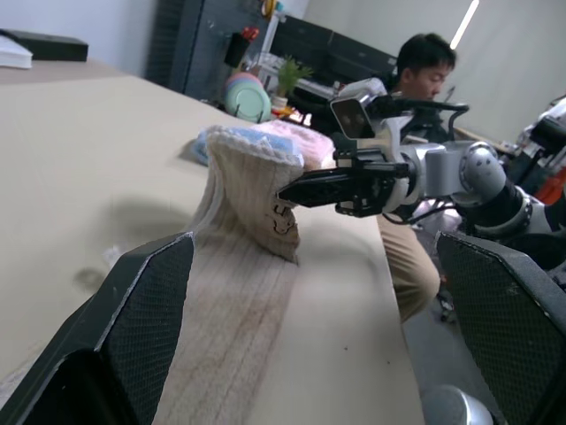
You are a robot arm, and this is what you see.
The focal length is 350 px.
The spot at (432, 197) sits 36.2 centimetres from the camera.
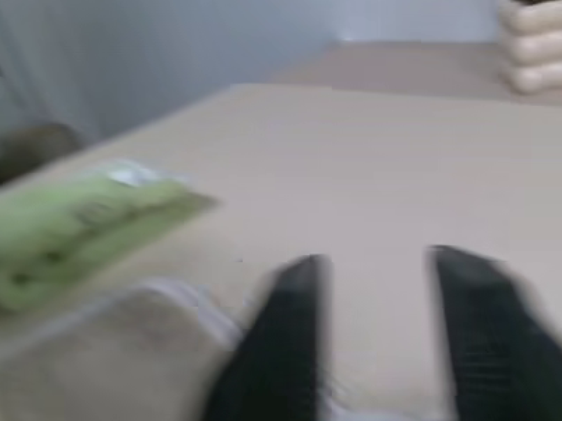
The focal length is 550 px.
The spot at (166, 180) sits 43.3 centimetres from the camera.
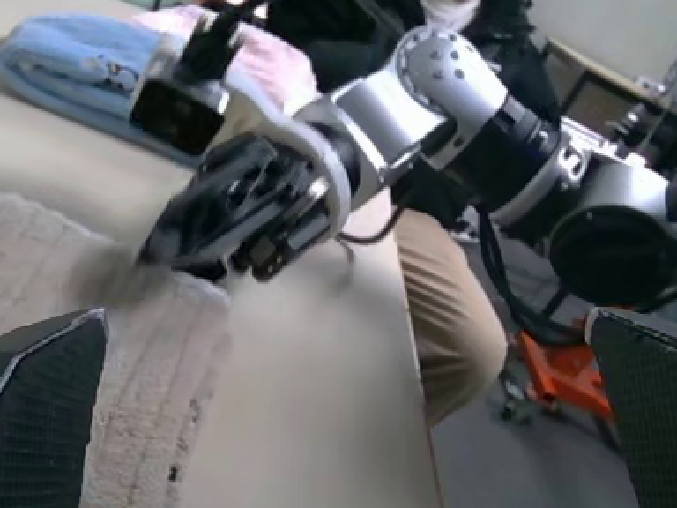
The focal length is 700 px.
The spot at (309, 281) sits 40.5 centimetres from the camera.
